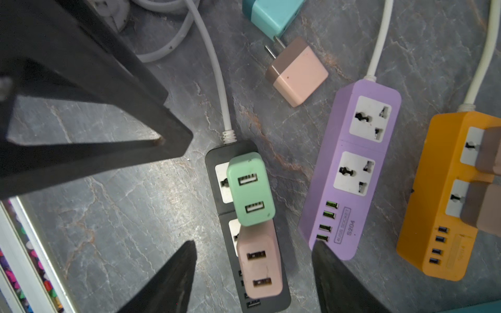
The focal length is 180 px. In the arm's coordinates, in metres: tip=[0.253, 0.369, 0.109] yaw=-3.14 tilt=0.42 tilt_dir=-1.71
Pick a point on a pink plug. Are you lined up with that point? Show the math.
Pink plug: pixel (260, 266)
Spot straight below the gripper: (248, 227)
Offset right in the image ≈ 0.007 m
Offset up in the image ≈ -0.023 m
Image right, in the arm's axes = (cos(yaw), sin(yaw)) = (cos(-3.14), sin(-3.14)) = (-1.000, -0.002)
Image up, in the arm's axes = (-sin(yaw), cos(yaw)) = (0.002, -1.000)
Move = offset right × image right + offset up × image up = 0.007 × (-1.000, -0.002) + (-0.023) × (0.002, -1.000) = (-0.007, 0.023) m
Target = tip + move = (0.253, 0.369) + (-0.007, 0.023) = (0.246, 0.392) m
Length of the move = √((-0.007)² + 0.023²) = 0.024 m
Lined up (within 0.02 m)? 0.024 ≥ 0.02, so no
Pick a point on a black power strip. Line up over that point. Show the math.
Black power strip: pixel (213, 158)
Spot straight below the gripper: (248, 227)
Offset right in the image ≈ -0.030 m
Offset up in the image ≈ 0.040 m
Image right, in the arm's axes = (cos(yaw), sin(yaw)) = (cos(-3.14), sin(-3.14)) = (-1.000, -0.002)
Image up, in the arm's axes = (-sin(yaw), cos(yaw)) = (0.002, -1.000)
Move = offset right × image right + offset up × image up = -0.030 × (-1.000, -0.002) + 0.040 × (0.002, -1.000) = (0.030, -0.040) m
Target = tip + move = (0.253, 0.369) + (0.030, -0.040) = (0.283, 0.329) m
Length of the move = √(0.030² + (-0.040)²) = 0.050 m
Lined up already (within 0.02 m)? 0.050 ≥ 0.02, so no
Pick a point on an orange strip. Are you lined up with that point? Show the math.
Orange strip: pixel (433, 189)
Spot straight below the gripper: (248, 227)
Offset right in the image ≈ 0.193 m
Offset up in the image ≈ 0.009 m
Image right, in the arm's axes = (cos(yaw), sin(yaw)) = (cos(-3.14), sin(-3.14)) = (-1.000, -0.002)
Image up, in the arm's axes = (-sin(yaw), cos(yaw)) = (0.002, -1.000)
Move = offset right × image right + offset up × image up = 0.193 × (-1.000, -0.002) + 0.009 × (0.002, -1.000) = (-0.193, -0.009) m
Target = tip + move = (0.253, 0.369) + (-0.193, -0.009) = (0.060, 0.360) m
Length of the move = √((-0.193)² + (-0.009)²) = 0.193 m
Lined up (within 0.02 m)? 0.193 ≥ 0.02, so no
